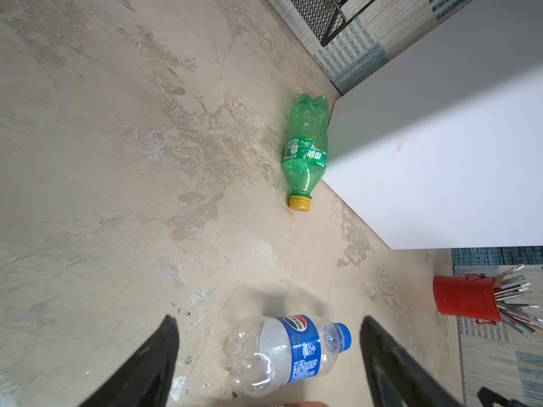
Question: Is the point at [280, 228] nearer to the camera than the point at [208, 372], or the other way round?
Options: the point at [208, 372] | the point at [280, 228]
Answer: the point at [208, 372]

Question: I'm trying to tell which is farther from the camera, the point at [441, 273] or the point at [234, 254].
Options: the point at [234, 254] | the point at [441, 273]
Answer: the point at [441, 273]

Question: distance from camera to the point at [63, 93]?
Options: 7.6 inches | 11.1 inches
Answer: 7.6 inches

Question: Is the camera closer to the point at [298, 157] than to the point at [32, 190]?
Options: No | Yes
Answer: No

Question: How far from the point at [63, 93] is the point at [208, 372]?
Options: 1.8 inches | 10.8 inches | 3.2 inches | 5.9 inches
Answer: 10.8 inches

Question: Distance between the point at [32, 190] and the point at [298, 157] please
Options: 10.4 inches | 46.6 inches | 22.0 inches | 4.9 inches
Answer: 10.4 inches

